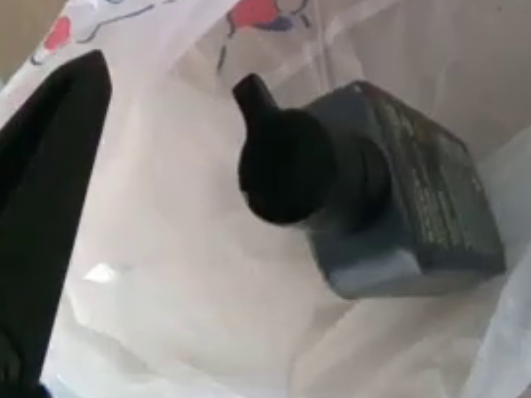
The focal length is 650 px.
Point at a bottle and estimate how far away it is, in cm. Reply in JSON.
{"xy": [356, 170], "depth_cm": 17.3}
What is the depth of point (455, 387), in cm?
23.0
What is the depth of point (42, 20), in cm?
45.5
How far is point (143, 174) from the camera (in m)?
0.29
